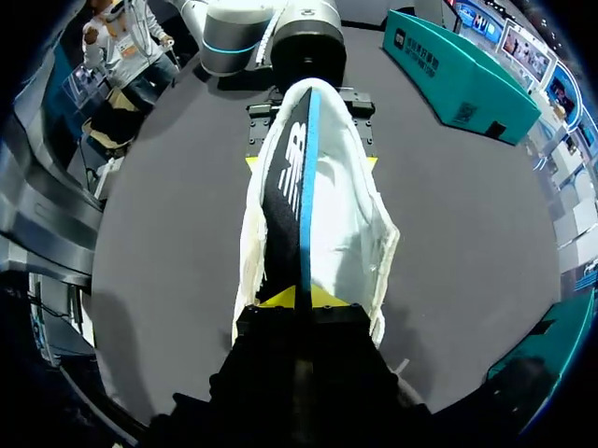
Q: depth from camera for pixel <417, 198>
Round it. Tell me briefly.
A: About 21cm from the camera.
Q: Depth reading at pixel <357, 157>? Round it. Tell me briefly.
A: I'd estimate 14cm.
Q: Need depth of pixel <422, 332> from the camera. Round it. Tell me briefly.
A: Roughly 15cm.
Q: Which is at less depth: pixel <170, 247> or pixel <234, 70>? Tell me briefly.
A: The closer one is pixel <170, 247>.
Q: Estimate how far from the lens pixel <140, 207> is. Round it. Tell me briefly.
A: Roughly 22cm from the viewpoint.
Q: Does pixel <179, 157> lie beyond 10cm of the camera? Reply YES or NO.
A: YES.
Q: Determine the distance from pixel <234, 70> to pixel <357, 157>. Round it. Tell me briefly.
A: Straight line: 30cm.
